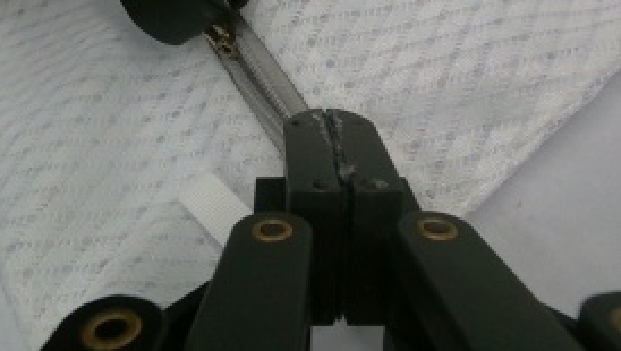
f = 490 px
<question>Let me know the depth of the surface at x=82, y=263. Answer in centimeters. Roughly is fine. Tell me briefly.</question>
<answer>It's 12 cm away.</answer>
<question>Let me know the depth of the surface at x=608, y=16. Answer in centimeters. Roughly is fine. Tell me briefly.</question>
<answer>It's 12 cm away.</answer>
<question>Let me know the depth of the surface at x=570, y=281. Answer in centimeters. Roughly is fine. Tell me briefly.</question>
<answer>It's 10 cm away.</answer>
